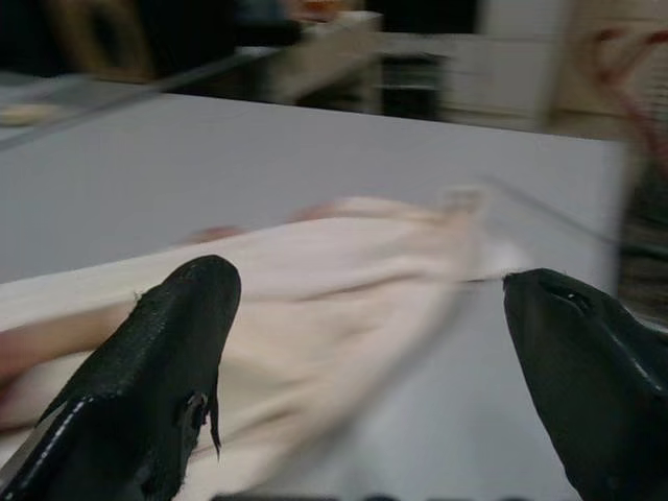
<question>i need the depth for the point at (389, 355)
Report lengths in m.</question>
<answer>I'd say 0.215 meters.</answer>
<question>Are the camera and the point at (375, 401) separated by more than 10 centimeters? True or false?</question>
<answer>true</answer>
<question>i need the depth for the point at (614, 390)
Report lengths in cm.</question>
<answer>The camera is 6.4 centimeters from the point at (614, 390).</answer>
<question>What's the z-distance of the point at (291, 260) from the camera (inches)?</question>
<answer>10.4 inches.</answer>
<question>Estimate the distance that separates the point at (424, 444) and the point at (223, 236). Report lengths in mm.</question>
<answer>Around 217 millimeters, point to point.</answer>
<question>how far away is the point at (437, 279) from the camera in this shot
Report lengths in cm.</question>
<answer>Approximately 25.7 centimeters.</answer>
